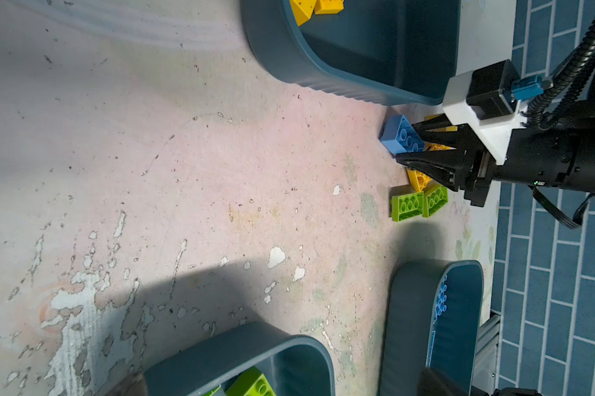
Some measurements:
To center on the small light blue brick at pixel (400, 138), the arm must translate right.
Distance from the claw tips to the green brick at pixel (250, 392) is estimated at 6.9 inches.
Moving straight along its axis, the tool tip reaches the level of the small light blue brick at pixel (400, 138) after 11.1 inches.
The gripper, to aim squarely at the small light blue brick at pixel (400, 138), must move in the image up.
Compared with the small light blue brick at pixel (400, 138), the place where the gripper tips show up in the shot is lower.
